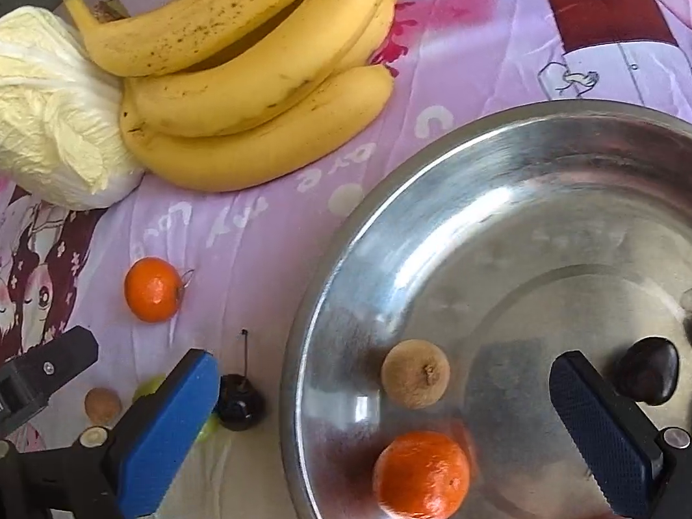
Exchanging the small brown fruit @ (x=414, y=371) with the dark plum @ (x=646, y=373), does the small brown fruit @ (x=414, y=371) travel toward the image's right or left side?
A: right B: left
A

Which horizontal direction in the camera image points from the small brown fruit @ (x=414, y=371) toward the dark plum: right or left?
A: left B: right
B

